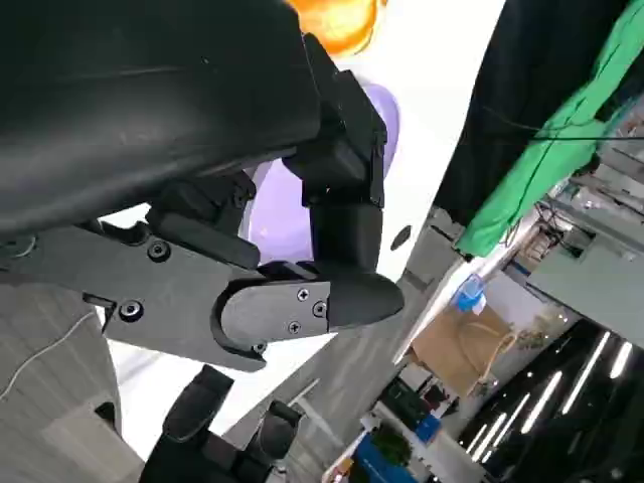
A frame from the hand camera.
In this picture, how far from the camera is point (581, 325)?
A. 5.18 meters
B. 9.50 meters
C. 2.82 meters
D. 17.44 meters
A

Depth of point (276, 357) from the viewer?
A. 1.27 meters
B. 0.62 meters
B

How far apart, point to point, are point (42, 344) and point (627, 150)?
A. 11.95 meters
B. 22.07 meters
C. 6.47 meters
D. 3.50 meters
C

Say the depth of point (36, 411).
A. 1.34 meters
B. 2.11 meters
C. 5.25 meters
D. 3.33 meters
A

Find the distance between point (627, 150) and the camera.
A. 50.19 meters
B. 23.57 meters
C. 11.06 meters
D. 5.19 meters
D

For point (20, 339) and point (371, 380), which is farther from the camera?
A. point (371, 380)
B. point (20, 339)
A

Can you tell if point (42, 344) is more than 0.5 meters away from the camera?
A. No
B. Yes
B

